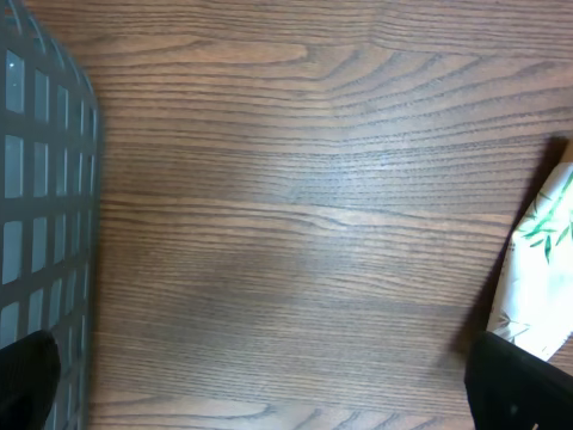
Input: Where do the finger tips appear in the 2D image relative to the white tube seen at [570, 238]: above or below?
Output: Below.
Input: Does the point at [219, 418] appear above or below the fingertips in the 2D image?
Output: Below.
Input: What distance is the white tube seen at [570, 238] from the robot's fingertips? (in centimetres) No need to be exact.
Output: 28 centimetres.
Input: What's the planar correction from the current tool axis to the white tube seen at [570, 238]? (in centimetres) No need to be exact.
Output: Right 22 centimetres / down 6 centimetres.
